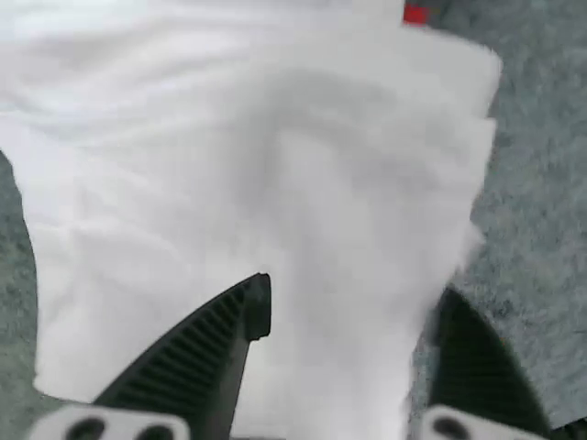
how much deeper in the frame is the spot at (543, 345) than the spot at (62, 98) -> Relative to the camera, the spot at (543, 345) is deeper than the spot at (62, 98) by 0.067m.
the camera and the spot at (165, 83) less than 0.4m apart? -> Yes.
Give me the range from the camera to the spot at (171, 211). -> The distance from the camera to the spot at (171, 211) is 0.214m.
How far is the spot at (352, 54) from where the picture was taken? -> In this image, the depth of the spot at (352, 54) is roughly 0.198m.
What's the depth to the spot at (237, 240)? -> The spot at (237, 240) appears at a camera distance of 0.219m.
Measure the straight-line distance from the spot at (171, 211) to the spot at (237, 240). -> The distance separating the spot at (171, 211) and the spot at (237, 240) is roughly 0.037m.
